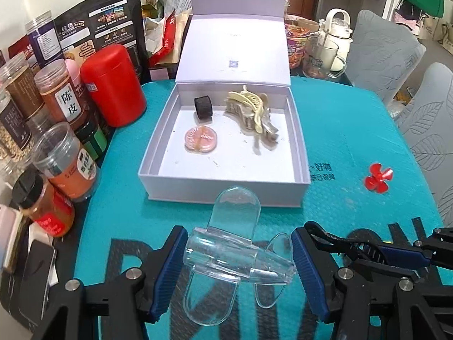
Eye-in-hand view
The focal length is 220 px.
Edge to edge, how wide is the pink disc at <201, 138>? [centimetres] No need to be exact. It measures about 5 centimetres.
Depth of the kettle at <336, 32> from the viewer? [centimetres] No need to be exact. 47 centimetres from the camera.
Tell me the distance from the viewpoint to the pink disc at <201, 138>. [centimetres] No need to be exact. Maybe 36 centimetres.
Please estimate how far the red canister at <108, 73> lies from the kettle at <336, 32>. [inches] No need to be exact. Straight line: 22 inches.
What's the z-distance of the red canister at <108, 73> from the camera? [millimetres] 308 millimetres, roughly.
